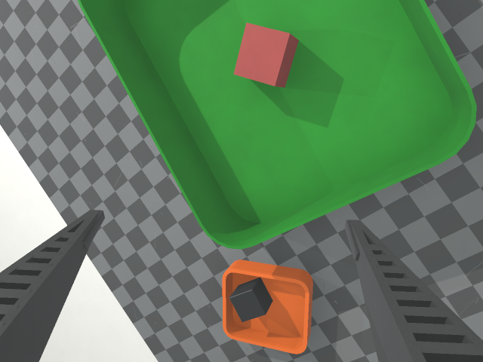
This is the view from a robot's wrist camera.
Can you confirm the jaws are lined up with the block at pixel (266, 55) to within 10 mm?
Nope.
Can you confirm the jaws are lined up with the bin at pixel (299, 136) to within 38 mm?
Nope.
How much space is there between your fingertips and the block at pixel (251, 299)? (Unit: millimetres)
Estimated at 246 mm.
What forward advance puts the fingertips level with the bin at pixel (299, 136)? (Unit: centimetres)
Roughly 20.2 cm ahead of the tips.
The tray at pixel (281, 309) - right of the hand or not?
Yep.
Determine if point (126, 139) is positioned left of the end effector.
Yep.
